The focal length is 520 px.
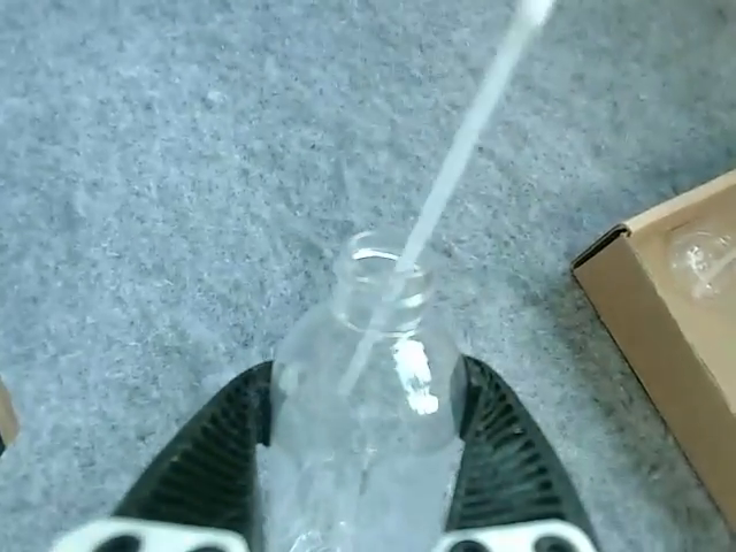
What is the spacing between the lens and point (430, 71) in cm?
26.5

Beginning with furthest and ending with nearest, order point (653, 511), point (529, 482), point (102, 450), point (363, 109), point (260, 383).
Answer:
point (363, 109) > point (653, 511) > point (102, 450) > point (260, 383) > point (529, 482)

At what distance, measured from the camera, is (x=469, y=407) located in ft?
0.366

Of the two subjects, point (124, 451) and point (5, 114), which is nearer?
point (124, 451)

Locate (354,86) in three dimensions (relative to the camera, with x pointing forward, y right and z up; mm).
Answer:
(254, -13, 93)

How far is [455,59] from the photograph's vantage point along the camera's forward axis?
271 mm

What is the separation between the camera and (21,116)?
0.219m

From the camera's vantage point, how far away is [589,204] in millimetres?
252

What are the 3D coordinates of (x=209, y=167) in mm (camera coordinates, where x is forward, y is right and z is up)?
(225, -74, 47)

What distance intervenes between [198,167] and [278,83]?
5.9cm

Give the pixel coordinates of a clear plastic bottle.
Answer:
(368, 413)

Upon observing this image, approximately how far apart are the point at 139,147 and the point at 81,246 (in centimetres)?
5.0

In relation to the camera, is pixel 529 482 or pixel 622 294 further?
pixel 622 294

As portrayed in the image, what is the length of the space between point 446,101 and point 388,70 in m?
0.033

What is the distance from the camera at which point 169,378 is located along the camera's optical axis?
190 millimetres

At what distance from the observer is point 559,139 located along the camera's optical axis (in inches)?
10.36

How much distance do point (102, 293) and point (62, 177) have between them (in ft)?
0.180

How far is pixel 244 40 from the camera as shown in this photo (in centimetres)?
25.4
